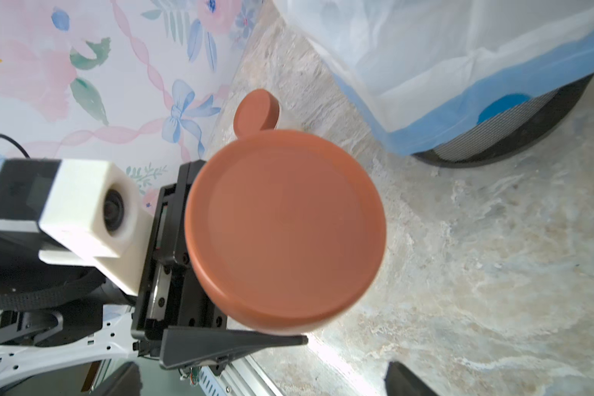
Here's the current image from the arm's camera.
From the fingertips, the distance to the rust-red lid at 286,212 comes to 0.057 m.
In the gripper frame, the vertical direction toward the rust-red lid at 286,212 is up.
